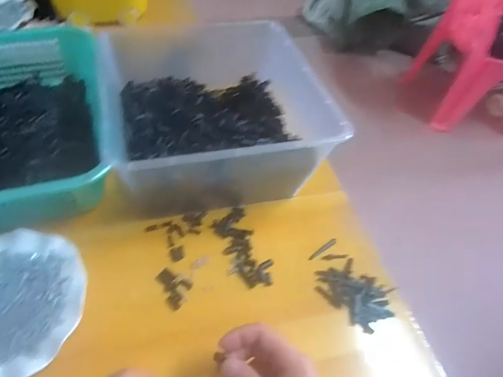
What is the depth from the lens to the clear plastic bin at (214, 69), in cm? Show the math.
Opposite edges: (106, 131), (353, 131)
Physical size across the view ≈ 37.9 cm
Size in pixels = 353 - 106 = 247 px
Focal length ≈ 350 px
Depth = focal length * physical size / size in pixels = 350 * 37.9 / 247 = 53.7 cm
